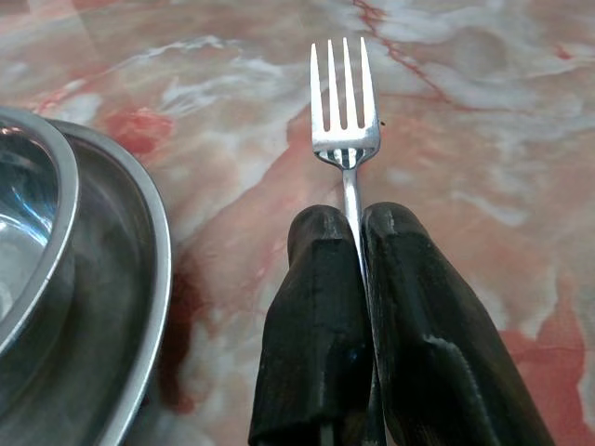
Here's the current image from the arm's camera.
depth from camera for the silver fork seen at 346,143
Approx. 5.2 in.

What distance separates the spot at 452,245 from the camera?
Approx. 5.7 in.

How far are the silver fork seen at 346,143 and the spot at 473,163 from each other?
Approx. 3.1 in.

From this vantage point, how far off is the spot at 576,362?
Approx. 4.5 in.

Is the spot at 540,373 set back farther from the camera than the spot at 200,95? Yes or no?
No.

What margin of depth does the spot at 265,177 have over the spot at 557,359?
Approx. 2.4 in.

